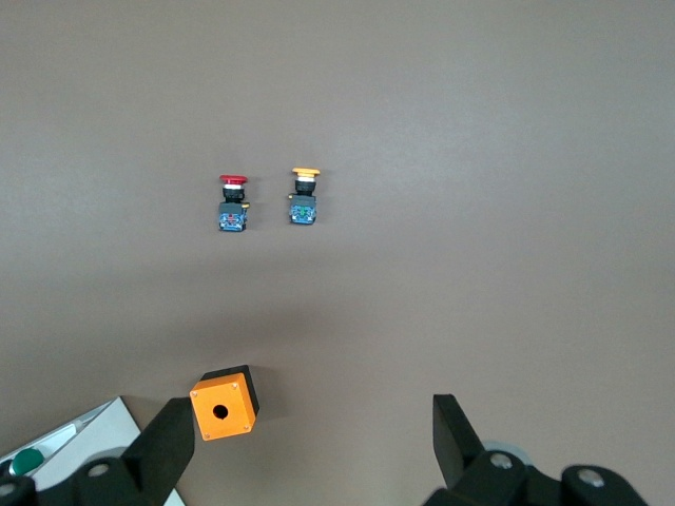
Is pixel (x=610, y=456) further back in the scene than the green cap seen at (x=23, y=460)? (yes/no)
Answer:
Yes.
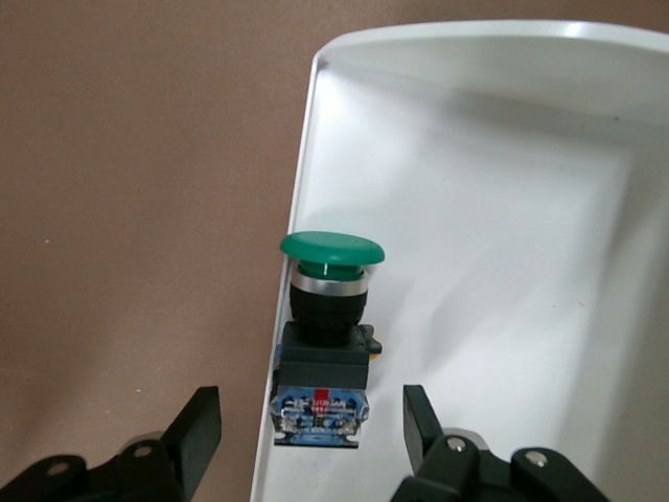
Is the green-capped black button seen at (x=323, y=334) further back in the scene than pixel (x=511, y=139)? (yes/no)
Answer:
No.
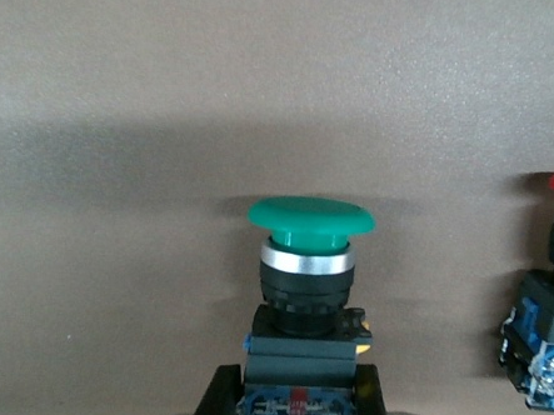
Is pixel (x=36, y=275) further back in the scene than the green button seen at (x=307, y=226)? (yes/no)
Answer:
Yes.
